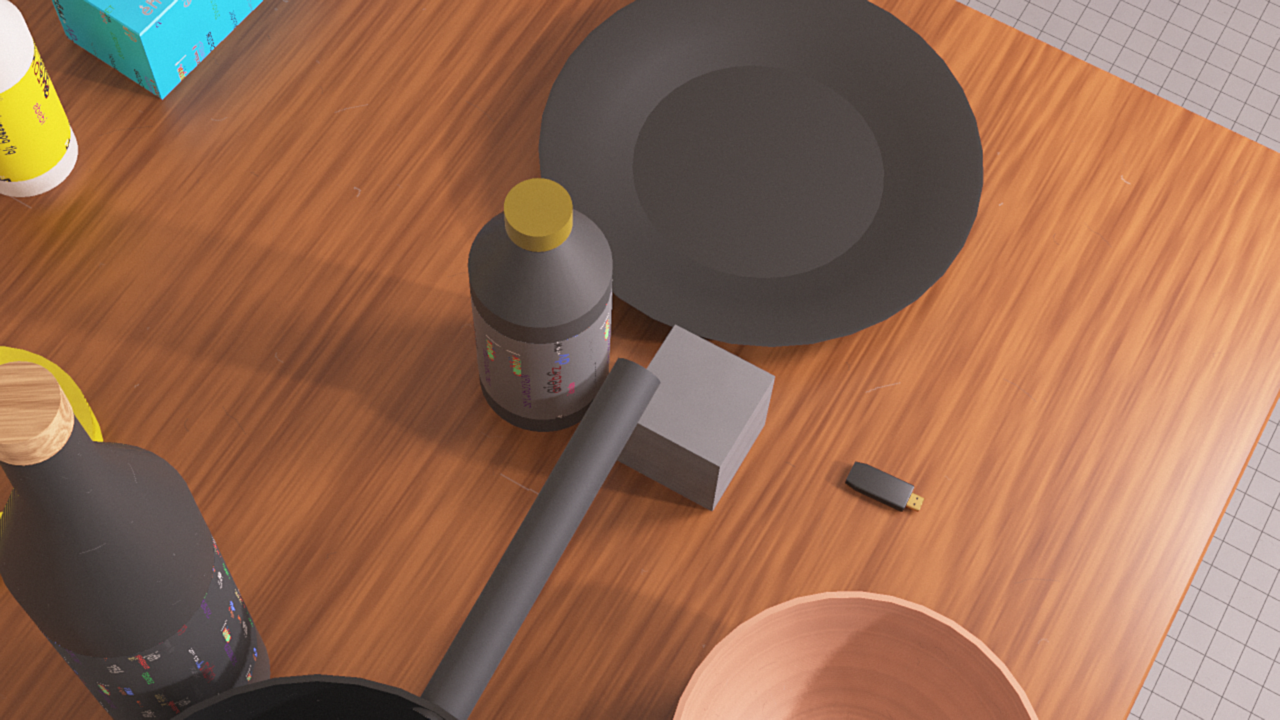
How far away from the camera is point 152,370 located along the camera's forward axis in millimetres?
933

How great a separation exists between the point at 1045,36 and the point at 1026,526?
4.698ft

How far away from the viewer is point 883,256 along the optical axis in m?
0.966

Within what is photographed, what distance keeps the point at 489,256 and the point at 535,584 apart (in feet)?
0.512

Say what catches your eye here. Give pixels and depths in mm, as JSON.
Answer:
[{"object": "bottle", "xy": [116, 561], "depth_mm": 662}, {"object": "plug", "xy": [883, 487], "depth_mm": 910}]

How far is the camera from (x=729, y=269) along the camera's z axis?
96.6 cm

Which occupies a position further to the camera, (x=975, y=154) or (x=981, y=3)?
(x=981, y=3)

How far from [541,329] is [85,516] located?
0.246 metres

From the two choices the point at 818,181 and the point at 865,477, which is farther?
the point at 818,181

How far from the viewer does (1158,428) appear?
3.070 feet

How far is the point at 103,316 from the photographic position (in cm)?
94.7

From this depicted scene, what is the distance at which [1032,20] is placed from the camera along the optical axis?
2.234 meters

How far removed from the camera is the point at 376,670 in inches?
34.04

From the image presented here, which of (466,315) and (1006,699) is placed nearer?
(1006,699)

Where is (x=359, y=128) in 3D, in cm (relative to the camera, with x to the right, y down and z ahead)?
(-15.5, -12.8, 100.5)

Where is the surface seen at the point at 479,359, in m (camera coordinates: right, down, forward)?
(-0.079, 0.000, 0.897)

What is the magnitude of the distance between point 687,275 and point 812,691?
0.233 m

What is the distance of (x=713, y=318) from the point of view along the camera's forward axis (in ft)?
3.073
